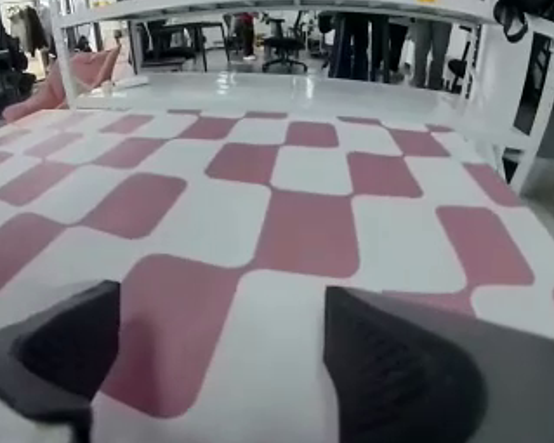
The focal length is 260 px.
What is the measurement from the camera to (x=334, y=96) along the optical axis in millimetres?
1019

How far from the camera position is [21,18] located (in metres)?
1.972

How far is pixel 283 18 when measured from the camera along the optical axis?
3.313 meters

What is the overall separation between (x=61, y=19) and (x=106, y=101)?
42.0 centimetres

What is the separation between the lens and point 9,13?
1.852m

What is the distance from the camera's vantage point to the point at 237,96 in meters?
0.922

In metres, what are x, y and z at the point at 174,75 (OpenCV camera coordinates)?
(-0.535, -0.778, 1.185)

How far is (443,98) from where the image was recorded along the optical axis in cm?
122.9

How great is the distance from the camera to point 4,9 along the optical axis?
5.708 ft

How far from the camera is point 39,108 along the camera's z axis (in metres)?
1.204

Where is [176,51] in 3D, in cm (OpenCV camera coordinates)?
(-80.5, -141.3, 176.9)

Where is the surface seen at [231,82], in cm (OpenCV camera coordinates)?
(-19.3, -64.2, 109.2)

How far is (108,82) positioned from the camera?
3.464ft

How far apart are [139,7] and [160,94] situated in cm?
35.5
